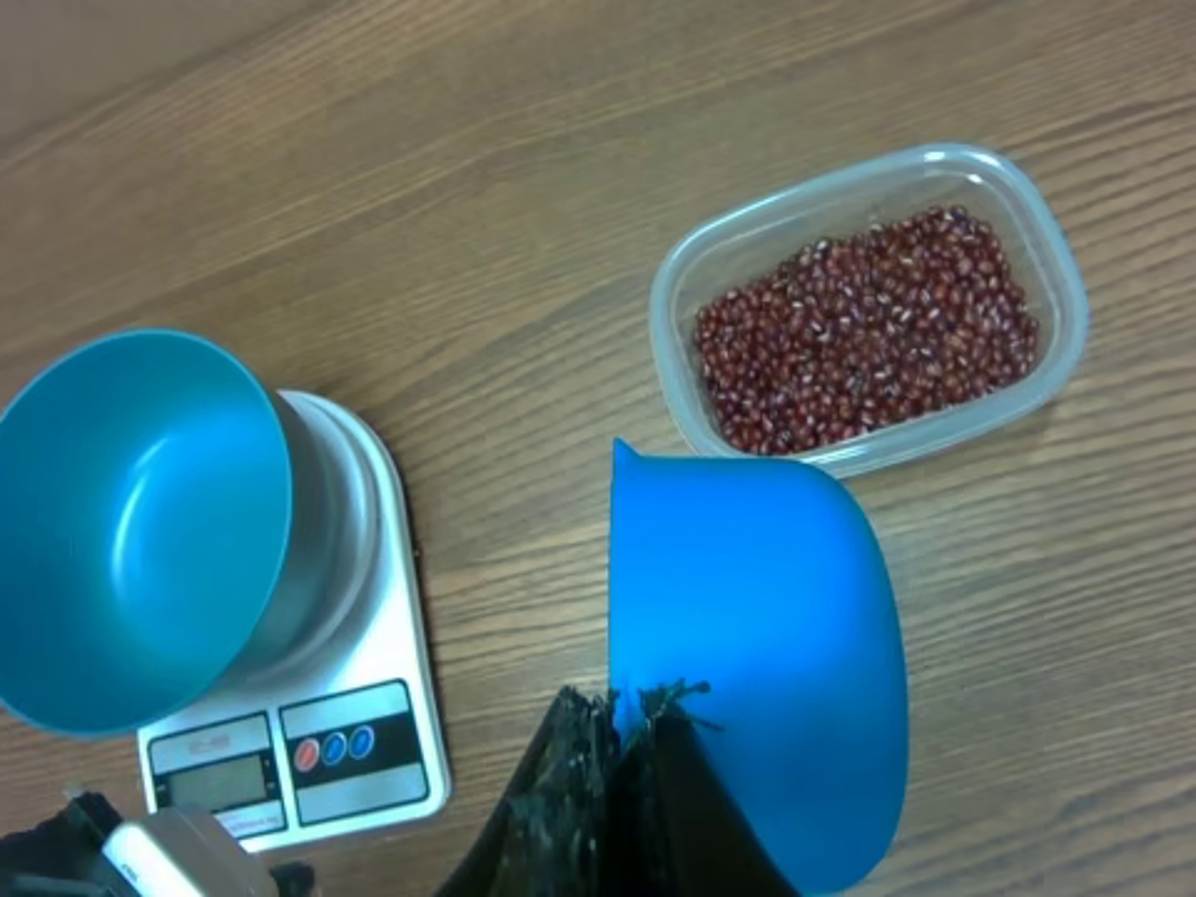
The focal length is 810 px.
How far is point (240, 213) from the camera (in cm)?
48.5
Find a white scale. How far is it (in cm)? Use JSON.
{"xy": [305, 751], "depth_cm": 37.7}
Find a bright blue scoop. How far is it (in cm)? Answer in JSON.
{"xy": [753, 596], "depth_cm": 10.6}
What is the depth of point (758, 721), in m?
0.101
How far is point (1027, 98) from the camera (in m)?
0.394
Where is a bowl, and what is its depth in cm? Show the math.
Location: (138, 549)
Endpoints: (49, 369), (209, 688)
Span in the image = sqrt((209 - 49)^2 + (688 - 369)^2) = 357 px
Real span: about 15.8 cm
Depth = focal length * real span / span in the image = 810 * 15.8 / 357 = 35.8 cm
